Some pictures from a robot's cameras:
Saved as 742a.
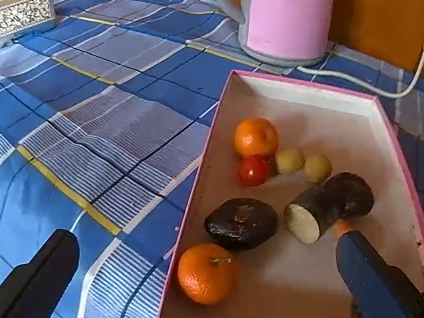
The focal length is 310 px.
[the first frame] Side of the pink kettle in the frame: right.
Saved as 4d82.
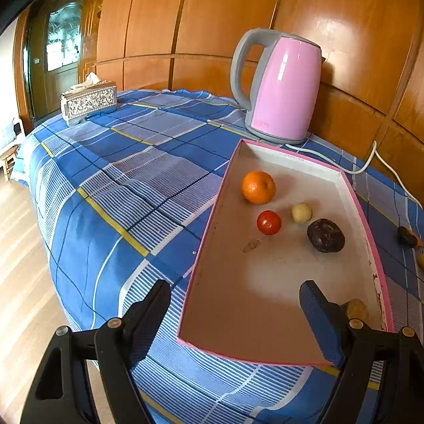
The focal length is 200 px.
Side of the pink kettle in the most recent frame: right.
